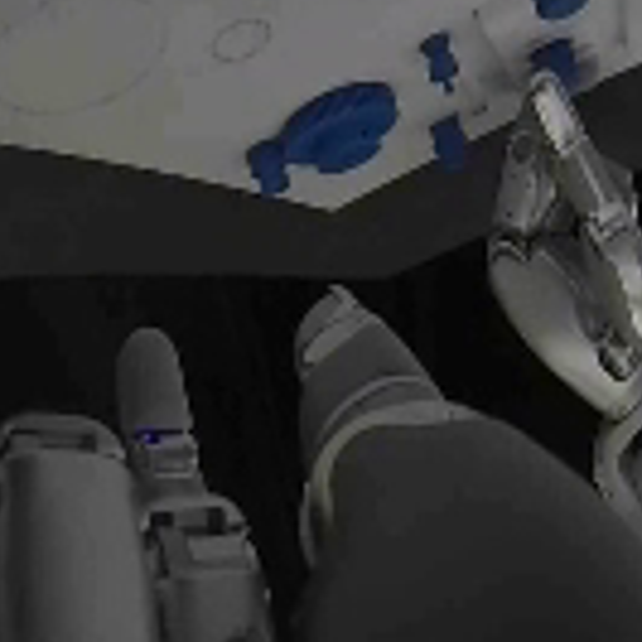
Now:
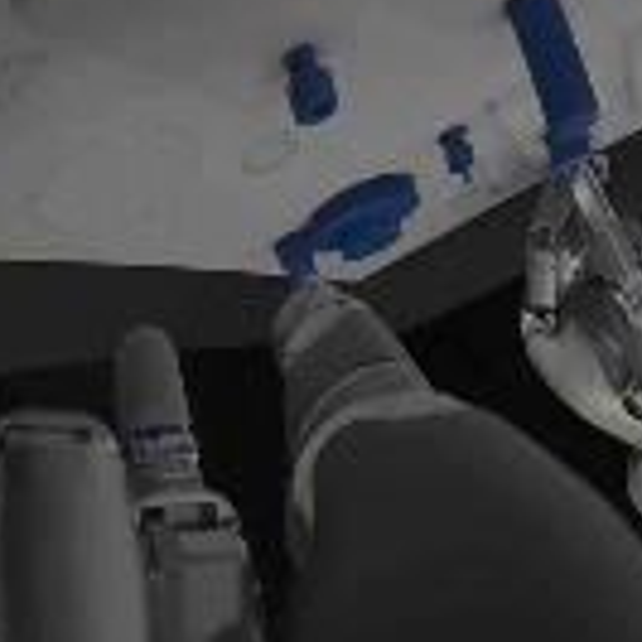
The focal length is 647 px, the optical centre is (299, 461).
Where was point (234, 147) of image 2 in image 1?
[203, 27]
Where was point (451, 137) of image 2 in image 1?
[434, 45]
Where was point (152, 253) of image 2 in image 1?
[115, 148]
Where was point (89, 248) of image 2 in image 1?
[48, 134]
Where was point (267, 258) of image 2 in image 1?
[238, 167]
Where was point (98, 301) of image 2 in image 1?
[60, 203]
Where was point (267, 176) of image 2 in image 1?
[238, 66]
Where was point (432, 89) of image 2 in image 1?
out of view
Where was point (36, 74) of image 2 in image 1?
out of view
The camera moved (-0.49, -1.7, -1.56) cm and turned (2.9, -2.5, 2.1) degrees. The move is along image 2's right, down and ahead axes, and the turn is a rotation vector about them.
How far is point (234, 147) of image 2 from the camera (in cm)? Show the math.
Same point in image 1: (203, 27)
Lens distortion: too large to triangulate
Estimated depth ~ 23.1 cm
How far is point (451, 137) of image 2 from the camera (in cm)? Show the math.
Same point in image 1: (434, 45)
Lens distortion: too large to triangulate
Estimated depth ~ 28.5 cm
